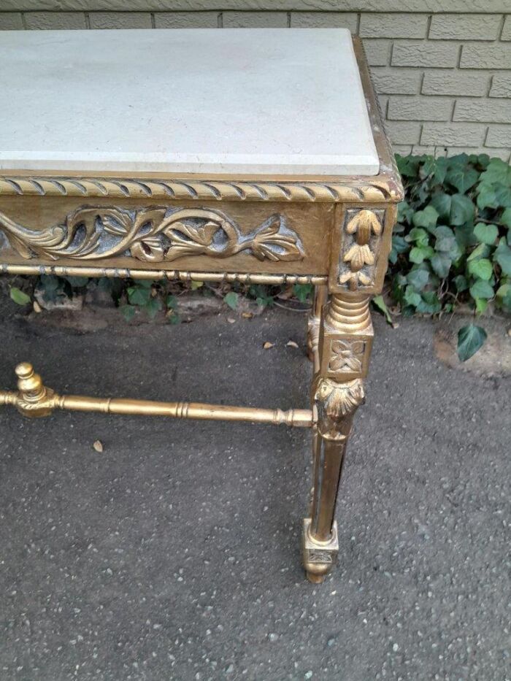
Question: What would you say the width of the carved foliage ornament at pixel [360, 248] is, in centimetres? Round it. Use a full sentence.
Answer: The carved foliage ornament at pixel [360, 248] measures 5 cm across.

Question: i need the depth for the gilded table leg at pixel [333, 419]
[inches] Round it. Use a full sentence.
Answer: The gilded table leg at pixel [333, 419] sits 67 in from the camera.

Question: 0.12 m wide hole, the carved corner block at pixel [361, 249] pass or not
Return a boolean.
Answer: true

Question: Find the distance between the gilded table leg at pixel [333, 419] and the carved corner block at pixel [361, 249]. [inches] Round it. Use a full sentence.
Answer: The vector from the gilded table leg at pixel [333, 419] to the carved corner block at pixel [361, 249] has a length of 14 in.

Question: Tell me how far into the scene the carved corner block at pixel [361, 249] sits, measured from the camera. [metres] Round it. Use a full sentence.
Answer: From the lens, the carved corner block at pixel [361, 249] is about 1.48 m away.

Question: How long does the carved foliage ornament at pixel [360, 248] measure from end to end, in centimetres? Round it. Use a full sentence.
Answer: Based on the photo, the length of the carved foliage ornament at pixel [360, 248] is estimated at 13 cm.

